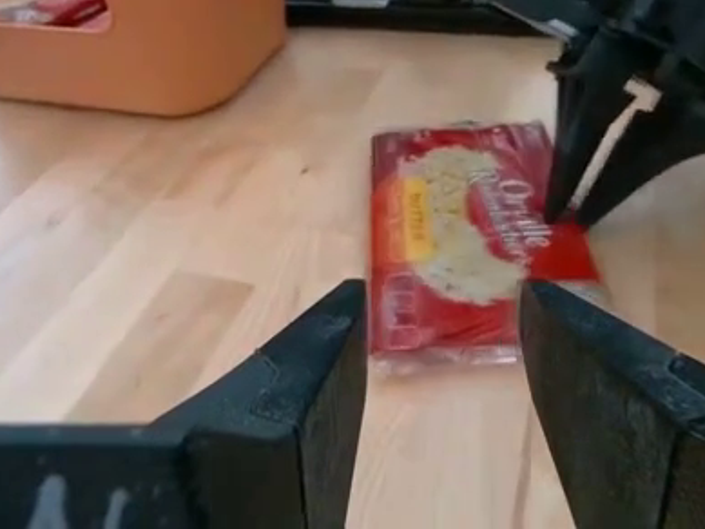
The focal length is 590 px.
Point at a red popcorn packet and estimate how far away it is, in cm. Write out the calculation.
Pixel: (464, 240)
Endpoints: (371, 253), (584, 236)
Size in pixels = √((584 - 371)² + (253 - 236)²) = 214 px
True size ≈ 10.2 cm
Depth = focal length × true size / size in pixels = 590 × 10.2 / 214 = 28.1 cm
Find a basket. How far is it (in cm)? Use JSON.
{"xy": [191, 37], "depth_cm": 38.3}
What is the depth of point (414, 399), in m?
0.24
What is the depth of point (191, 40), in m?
0.39
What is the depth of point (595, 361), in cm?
7.5
